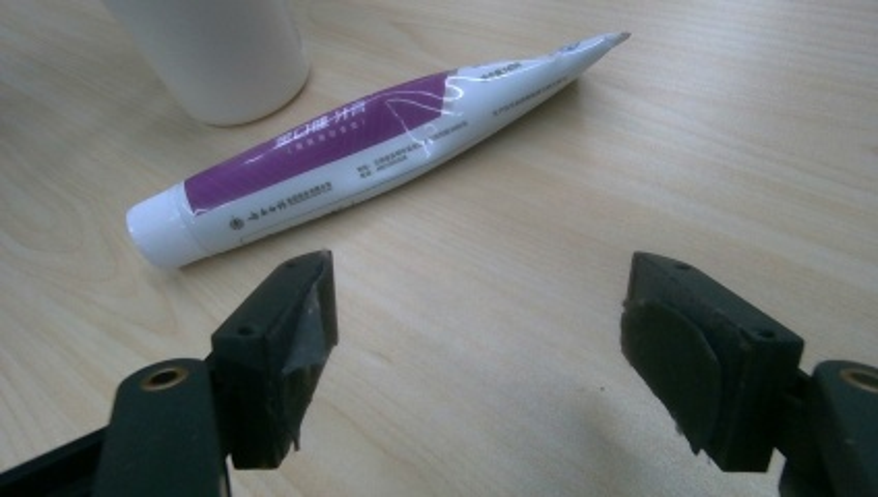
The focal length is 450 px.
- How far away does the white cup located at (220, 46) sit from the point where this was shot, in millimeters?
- Around 189mm
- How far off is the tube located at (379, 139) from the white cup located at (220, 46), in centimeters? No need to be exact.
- Around 9cm
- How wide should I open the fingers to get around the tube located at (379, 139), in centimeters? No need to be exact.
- Around 4cm
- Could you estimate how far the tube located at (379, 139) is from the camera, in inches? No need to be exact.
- Around 7in
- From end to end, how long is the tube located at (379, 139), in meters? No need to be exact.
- Around 0.20m
